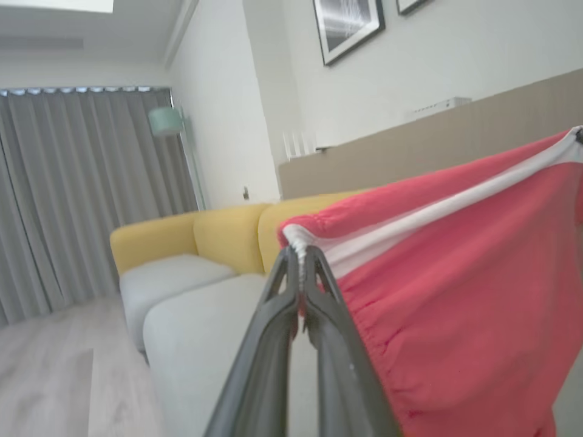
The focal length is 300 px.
What is the distance between pixel (176, 31) and pixel (487, 144), measured point to point? Report lengths in m. Round it.
~2.8 m

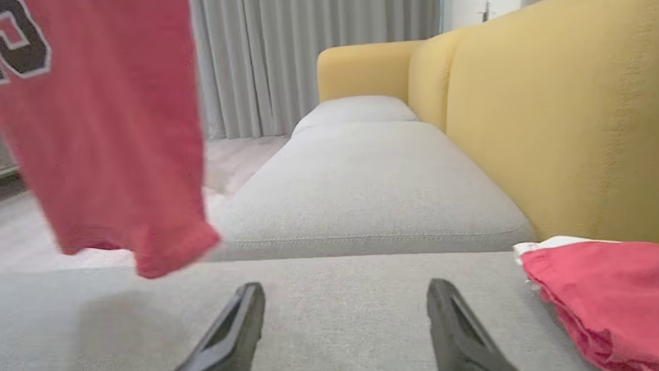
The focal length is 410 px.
What is the distance between pixel (358, 129) and the yellow backrest at (635, 98), measured point to point? Report lengths in m. Round it.
~0.9 m

